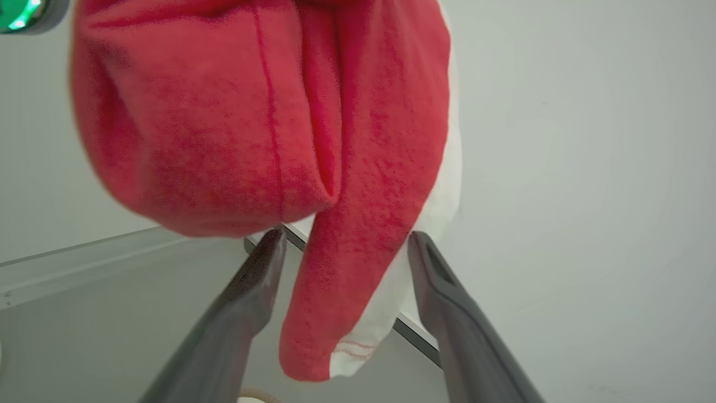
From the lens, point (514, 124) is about 0.483 metres away.
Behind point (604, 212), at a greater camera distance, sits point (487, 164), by 0.077 metres.
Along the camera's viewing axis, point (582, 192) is 0.445 metres out.
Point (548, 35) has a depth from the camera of 0.448 metres.
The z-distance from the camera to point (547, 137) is 0.462 metres.
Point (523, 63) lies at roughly 0.468 metres from the camera.
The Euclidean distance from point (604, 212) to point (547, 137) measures 0.130 metres.
